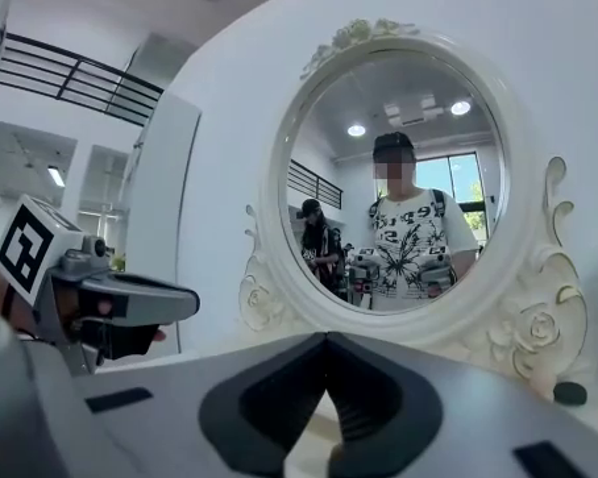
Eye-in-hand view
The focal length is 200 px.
Question: Which has the lower depth value, the spot at (395, 325) or the spot at (485, 283)?
Answer: the spot at (485, 283)

Question: Need depth of the spot at (181, 291) from the camera.
Answer: 161 millimetres

Question: Straight-line distance, the spot at (395, 325) to the spot at (485, 283)?
Answer: 138 millimetres

